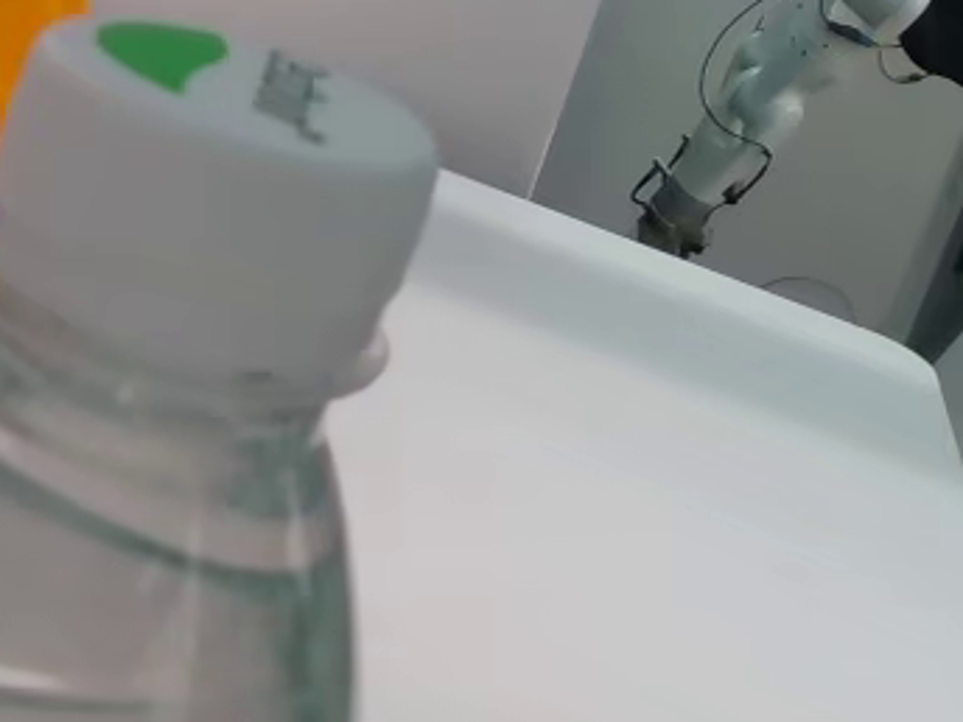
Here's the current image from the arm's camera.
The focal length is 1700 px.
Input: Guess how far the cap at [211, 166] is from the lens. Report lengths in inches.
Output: 4.7 in
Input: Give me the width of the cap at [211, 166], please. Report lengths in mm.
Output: 31 mm
